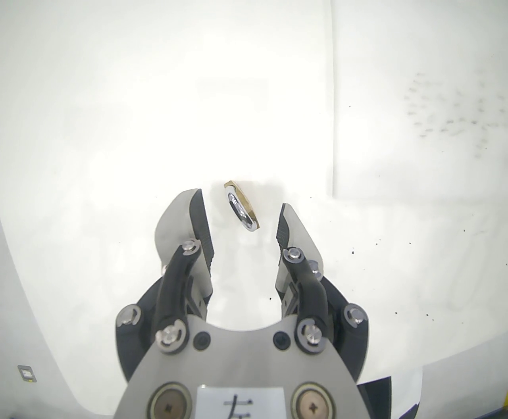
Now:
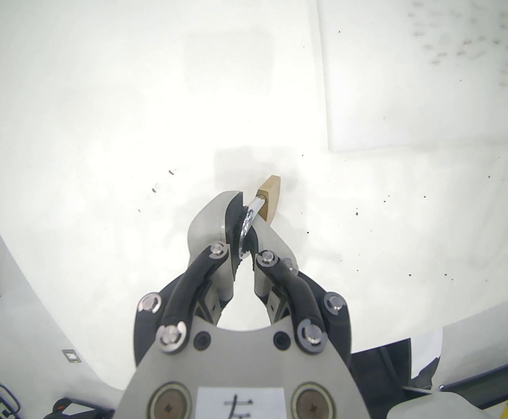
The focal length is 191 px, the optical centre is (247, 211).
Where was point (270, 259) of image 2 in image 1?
moved
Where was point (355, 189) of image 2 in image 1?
[351, 231]
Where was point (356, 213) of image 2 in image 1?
[352, 252]
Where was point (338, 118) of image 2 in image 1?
[342, 171]
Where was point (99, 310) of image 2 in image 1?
[91, 323]
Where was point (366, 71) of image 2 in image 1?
[367, 137]
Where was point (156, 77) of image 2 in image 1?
[195, 117]
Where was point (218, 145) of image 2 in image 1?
[239, 179]
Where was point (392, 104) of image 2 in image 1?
[386, 166]
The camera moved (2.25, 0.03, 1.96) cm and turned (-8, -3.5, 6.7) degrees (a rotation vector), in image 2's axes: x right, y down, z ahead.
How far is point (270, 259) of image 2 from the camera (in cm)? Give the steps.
Same point in image 1: it moved, so can't triangulate
Depth ≈ 7.9 cm
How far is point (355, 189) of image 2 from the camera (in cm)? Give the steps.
Same point in image 1: (351, 231)
Lens distortion: small
Corrected for the turn = (351, 231) rotated by (8, 3.5, -6.7) degrees = (367, 191)
Parallax in x = 367 - 355 = 12 px
Pixels from centre = 367 - 247 = 120 px
Depth = (focal length · move right - pixels from centre · move ahead) / parallax = (191 · 2.25 - 120 · 1.96) / 12 = (429.75 - 235.2) / 12 = 194.55 / 12 = 16.2 cm
